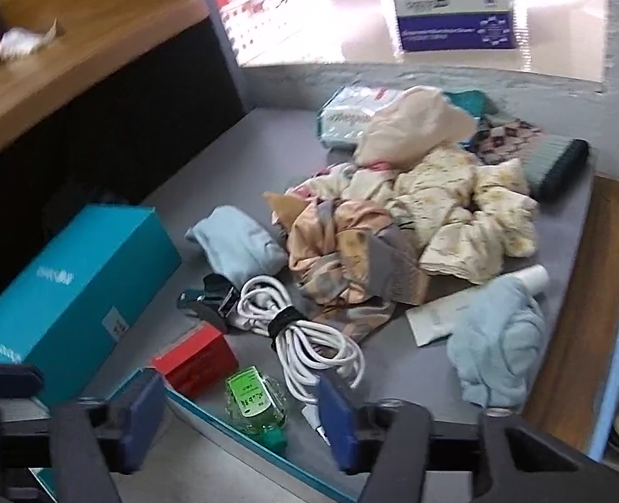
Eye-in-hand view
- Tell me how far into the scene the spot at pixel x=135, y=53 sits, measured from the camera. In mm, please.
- Looking through the camera, the spot at pixel x=135, y=53 is about 437 mm away.
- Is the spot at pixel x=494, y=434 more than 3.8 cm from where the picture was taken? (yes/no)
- yes
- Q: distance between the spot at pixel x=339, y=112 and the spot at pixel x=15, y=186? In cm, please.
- The vector from the spot at pixel x=339, y=112 to the spot at pixel x=15, y=186 has a length of 77.3 cm.
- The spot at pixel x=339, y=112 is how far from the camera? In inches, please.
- From the lens, the spot at pixel x=339, y=112 is about 17.0 in away.
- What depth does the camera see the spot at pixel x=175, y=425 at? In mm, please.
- The spot at pixel x=175, y=425 lies at roughly 265 mm from the camera.
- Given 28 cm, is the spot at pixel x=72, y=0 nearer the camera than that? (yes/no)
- no
